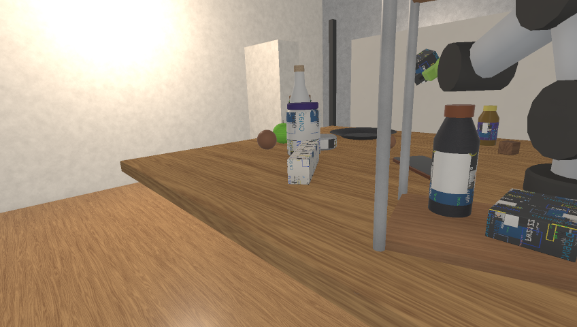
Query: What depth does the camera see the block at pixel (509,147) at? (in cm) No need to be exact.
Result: roughly 67 centimetres
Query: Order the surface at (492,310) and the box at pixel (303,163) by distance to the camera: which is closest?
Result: the surface at (492,310)
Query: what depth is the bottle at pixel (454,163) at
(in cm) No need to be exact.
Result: roughly 33 centimetres
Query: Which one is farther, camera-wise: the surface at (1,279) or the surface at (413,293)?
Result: the surface at (1,279)
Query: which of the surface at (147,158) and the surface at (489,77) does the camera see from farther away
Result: the surface at (147,158)
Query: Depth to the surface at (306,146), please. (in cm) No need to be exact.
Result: roughly 62 centimetres
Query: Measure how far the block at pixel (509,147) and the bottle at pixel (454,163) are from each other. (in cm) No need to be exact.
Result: roughly 47 centimetres
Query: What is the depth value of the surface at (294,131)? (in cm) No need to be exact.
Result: roughly 70 centimetres
